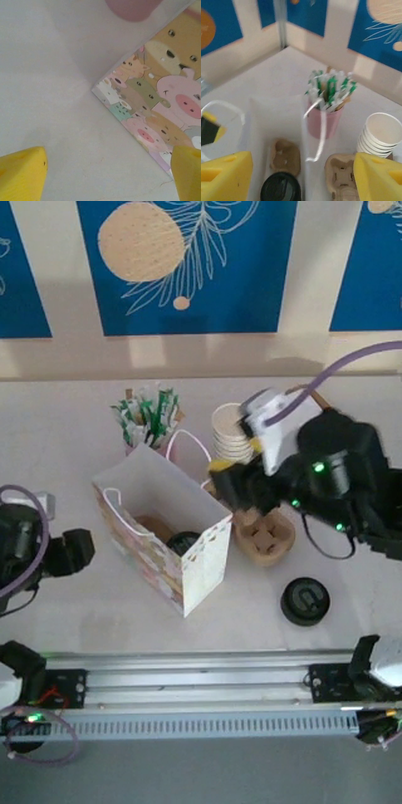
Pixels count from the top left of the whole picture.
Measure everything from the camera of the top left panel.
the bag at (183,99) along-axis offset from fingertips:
68 mm.
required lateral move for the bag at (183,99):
Right.
